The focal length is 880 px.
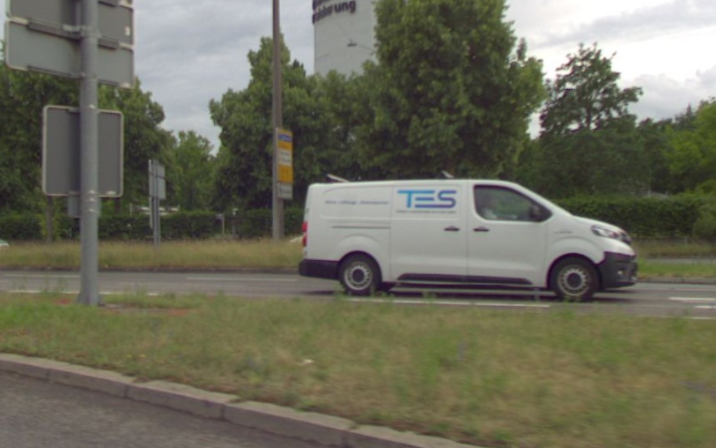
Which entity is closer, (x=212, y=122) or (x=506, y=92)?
(x=506, y=92)

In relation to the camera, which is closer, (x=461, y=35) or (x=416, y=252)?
(x=416, y=252)

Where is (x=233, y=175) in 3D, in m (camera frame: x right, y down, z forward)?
(-7.52, -2.80, 52.27)

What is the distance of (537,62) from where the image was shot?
27209 millimetres

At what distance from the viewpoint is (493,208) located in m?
15.3

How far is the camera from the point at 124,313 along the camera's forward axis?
8.89 metres

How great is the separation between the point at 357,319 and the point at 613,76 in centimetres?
4627

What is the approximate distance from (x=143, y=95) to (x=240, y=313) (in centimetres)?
4809

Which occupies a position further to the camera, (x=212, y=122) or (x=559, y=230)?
(x=212, y=122)

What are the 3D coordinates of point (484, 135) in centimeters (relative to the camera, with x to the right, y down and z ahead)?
(372, -260, 2718)

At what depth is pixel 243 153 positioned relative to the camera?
170ft

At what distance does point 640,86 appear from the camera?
171ft

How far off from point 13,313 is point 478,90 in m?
20.1

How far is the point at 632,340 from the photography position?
7.47 metres

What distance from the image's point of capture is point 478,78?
27.3 meters

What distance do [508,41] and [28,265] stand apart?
1720 cm

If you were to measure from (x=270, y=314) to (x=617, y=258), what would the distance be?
21.5 ft

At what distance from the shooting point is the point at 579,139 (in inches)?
1984

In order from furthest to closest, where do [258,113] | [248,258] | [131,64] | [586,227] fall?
[258,113], [248,258], [586,227], [131,64]

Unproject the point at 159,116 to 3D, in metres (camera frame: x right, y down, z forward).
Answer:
(-12.77, -6.69, 55.37)

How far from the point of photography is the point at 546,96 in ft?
92.1

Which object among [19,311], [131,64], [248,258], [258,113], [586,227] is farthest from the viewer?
[258,113]

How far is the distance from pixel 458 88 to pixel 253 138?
26.3 m
